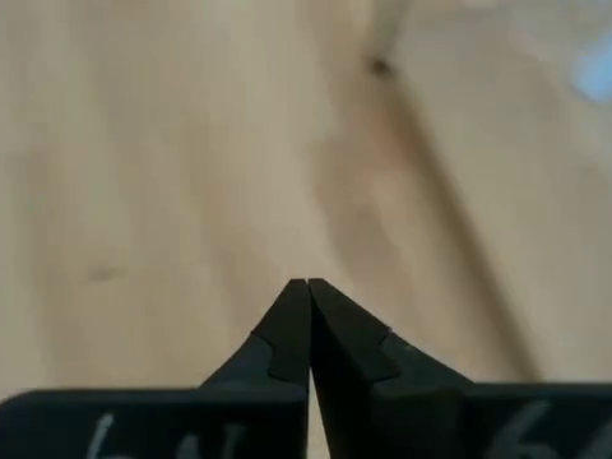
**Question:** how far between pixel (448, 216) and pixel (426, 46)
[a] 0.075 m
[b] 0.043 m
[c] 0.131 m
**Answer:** [c]

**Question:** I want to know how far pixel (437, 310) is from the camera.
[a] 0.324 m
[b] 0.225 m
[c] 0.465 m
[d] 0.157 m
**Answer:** [a]

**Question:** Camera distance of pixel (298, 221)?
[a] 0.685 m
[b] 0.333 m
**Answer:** [b]

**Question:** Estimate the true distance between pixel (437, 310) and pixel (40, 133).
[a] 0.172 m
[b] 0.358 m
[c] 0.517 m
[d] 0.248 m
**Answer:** [b]

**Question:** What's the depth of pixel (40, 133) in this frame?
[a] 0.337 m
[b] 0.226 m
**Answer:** [a]

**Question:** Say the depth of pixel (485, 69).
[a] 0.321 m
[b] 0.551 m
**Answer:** [a]

